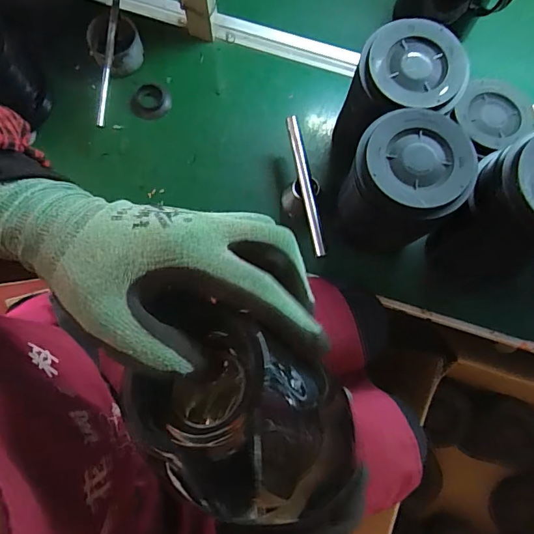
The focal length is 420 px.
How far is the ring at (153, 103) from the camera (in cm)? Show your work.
Edges: (129, 101), (172, 101)
Actual size ≈ 6.7 cm
Size in the image = 172 − 129 = 43 px
Distance from the camera = focal length × actual size / size in the image = 420 × 6.7 / 43 = 65.4 cm
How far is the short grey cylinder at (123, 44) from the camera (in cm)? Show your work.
Edges: (120, 14), (120, 77)
Actual size ≈ 9.7 cm
Size in the image = 77 − 14 = 63 px
Distance from the camera = focal length × actual size / size in the image = 420 × 9.7 / 63 = 64.7 cm
